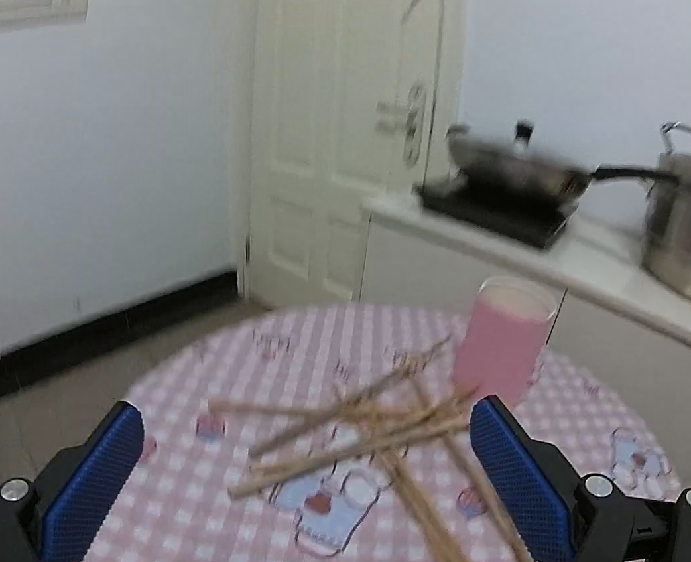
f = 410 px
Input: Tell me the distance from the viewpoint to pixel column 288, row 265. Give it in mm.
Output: Looks like 1713 mm.
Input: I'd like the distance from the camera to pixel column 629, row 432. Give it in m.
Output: Depth: 0.348 m.
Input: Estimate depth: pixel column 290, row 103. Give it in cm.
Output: It's about 144.2 cm away.
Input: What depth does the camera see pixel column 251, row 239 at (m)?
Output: Somewhere near 1.824 m.
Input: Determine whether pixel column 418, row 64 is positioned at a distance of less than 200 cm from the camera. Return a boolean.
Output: true
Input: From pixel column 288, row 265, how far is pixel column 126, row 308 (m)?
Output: Around 0.716 m.
